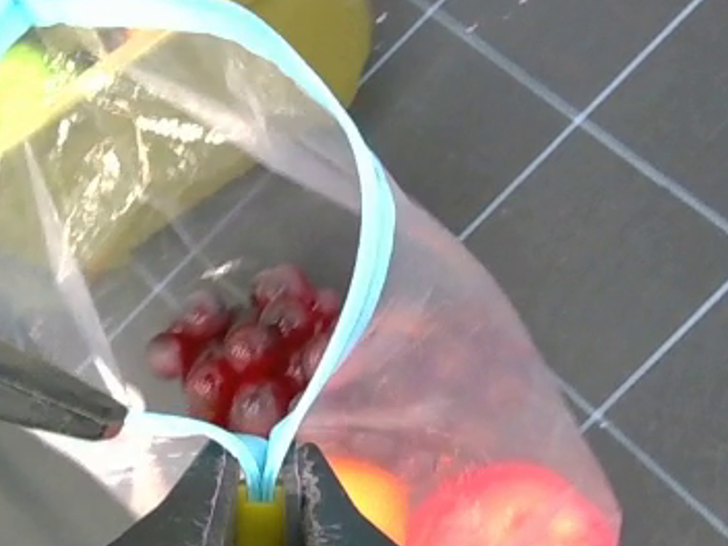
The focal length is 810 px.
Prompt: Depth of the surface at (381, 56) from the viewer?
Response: Around 0.466 metres.

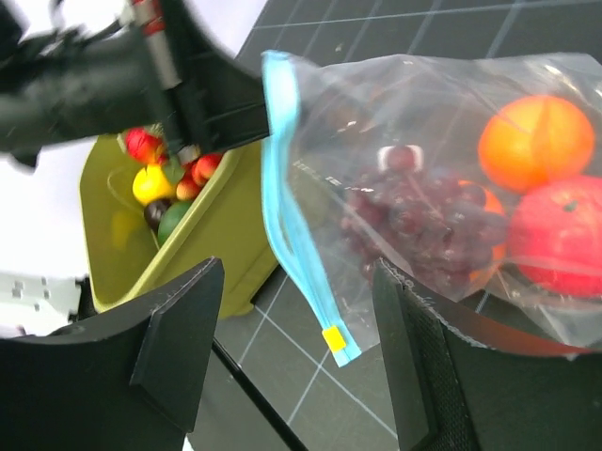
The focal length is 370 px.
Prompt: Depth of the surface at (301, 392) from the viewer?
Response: Around 0.385 metres.

